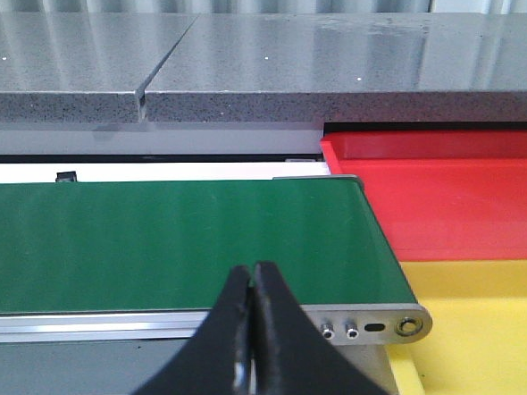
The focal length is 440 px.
left/right distance from the fingertips to the red tray seen at <453, 195> Right: 22 cm
Distance from the jaw tips to the red tray seen at <453, 195> along the approach axis? 35 cm
Find: distance between gripper tips and the yellow plastic tray seen at <479, 356>. 26 cm
